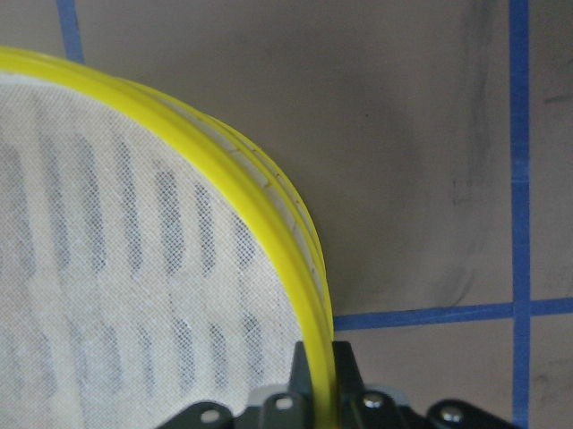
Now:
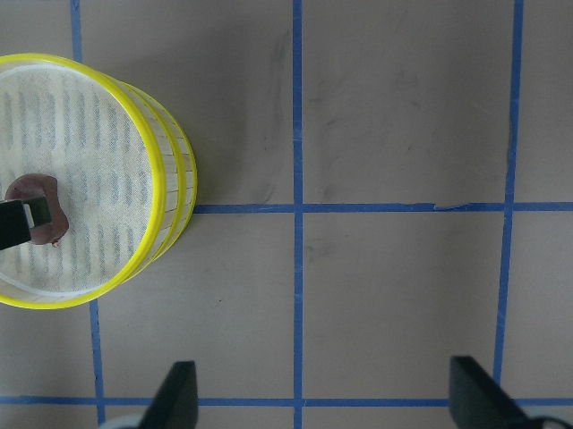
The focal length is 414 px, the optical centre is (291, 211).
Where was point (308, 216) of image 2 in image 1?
[541, 322]
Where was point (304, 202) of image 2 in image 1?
[534, 297]
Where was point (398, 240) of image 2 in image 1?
out of view
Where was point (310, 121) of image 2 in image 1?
[546, 142]
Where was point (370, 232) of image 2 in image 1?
out of view
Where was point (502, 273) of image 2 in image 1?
out of view
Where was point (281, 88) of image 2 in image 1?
[487, 79]
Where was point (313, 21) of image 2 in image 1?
out of view
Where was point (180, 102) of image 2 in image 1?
[282, 125]
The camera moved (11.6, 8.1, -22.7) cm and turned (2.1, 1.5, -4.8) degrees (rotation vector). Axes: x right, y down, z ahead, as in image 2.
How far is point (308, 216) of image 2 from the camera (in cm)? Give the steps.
In image 1: (541, 322)
Lens distortion: small
Without the rotation = (541, 322) rotated by (-2.1, -1.5, 4.8) degrees = (518, 357)
Shift in x = 518 − 308 = 210 px
Pixels from centre = 518 − 291 = 227 px
Depth = (focal length × move right − pixels from centre × move ahead) ÷ shift = (414 × 11.6 − 227 × (-22.7)) ÷ 210 = (4802.4 − (-5152.9)) ÷ 210 = 9955.3 ÷ 210 = 47.4 cm
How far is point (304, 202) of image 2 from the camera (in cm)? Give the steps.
In image 1: (534, 297)
Lens distortion: small
Without the rotation = (534, 297) rotated by (-2.1, -1.5, 4.8) degrees = (513, 331)
Shift in x = 513 − 304 = 209 px
Pixels from centre = 513 − 291 = 222 px
Depth = (focal length × move right − pixels from centre × move ahead) ÷ shift = (414 × 11.6 − 222 × (-22.7)) ÷ 209 = (4802.4 − (-5039.4)) ÷ 209 = 9841.8 ÷ 209 = 47.1 cm
